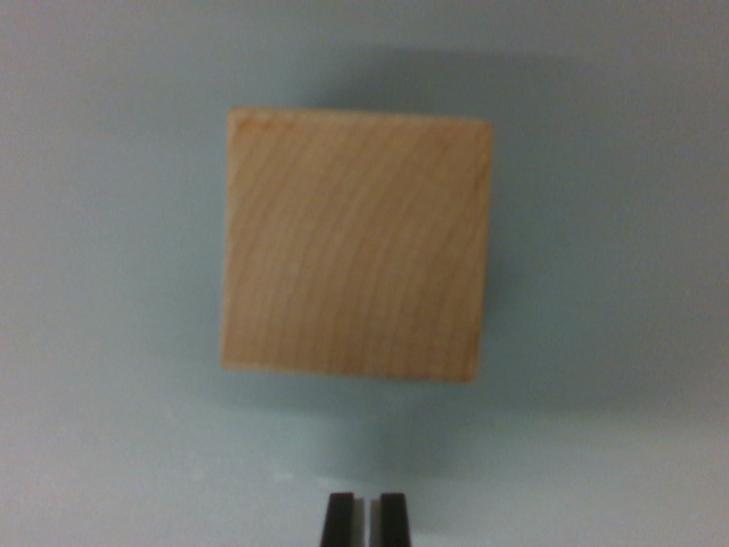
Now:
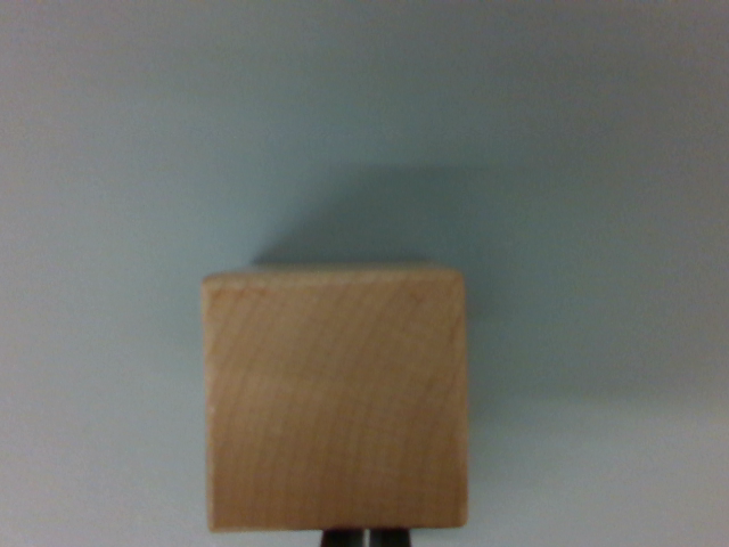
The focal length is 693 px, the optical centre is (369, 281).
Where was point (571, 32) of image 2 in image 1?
out of view
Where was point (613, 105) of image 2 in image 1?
out of view
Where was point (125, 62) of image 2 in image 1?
out of view
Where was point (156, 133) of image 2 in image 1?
out of view
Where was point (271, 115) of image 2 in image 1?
out of view
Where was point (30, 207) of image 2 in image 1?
out of view
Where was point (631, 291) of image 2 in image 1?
out of view
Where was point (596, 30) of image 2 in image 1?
out of view
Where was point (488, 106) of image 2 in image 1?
out of view
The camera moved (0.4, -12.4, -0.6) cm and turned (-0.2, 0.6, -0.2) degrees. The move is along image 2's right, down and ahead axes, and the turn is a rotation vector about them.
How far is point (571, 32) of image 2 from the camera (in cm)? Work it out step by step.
Same point in image 1: out of view, so can't triangulate
Estimated depth ≈ 14.8 cm
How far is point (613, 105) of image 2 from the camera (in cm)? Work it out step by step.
Same point in image 1: out of view, so can't triangulate
Estimated depth ≈ 15.0 cm
